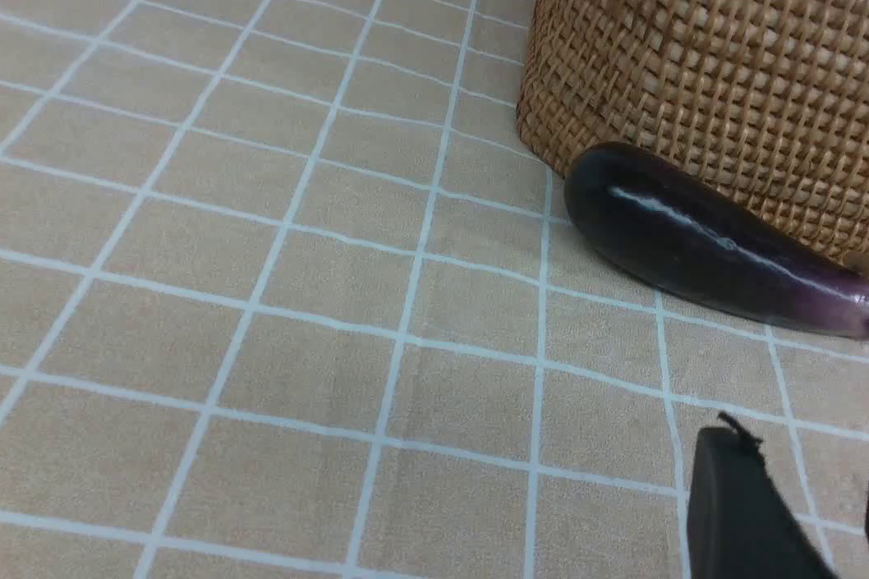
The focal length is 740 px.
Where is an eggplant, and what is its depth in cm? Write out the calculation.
Pixel: (664, 227)
Opposite edges: (720, 311), (767, 224)
Span in pixels = sqrt((767 - 720)**2 + (311 - 224)**2) = 99 px
Actual span ~ 3.9 cm
Depth = focal length * actual span / span in pixels = 740 * 3.9 / 99 = 29.2 cm
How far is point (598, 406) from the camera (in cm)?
25.7
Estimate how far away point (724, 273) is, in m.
0.285
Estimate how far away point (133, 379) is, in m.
0.212
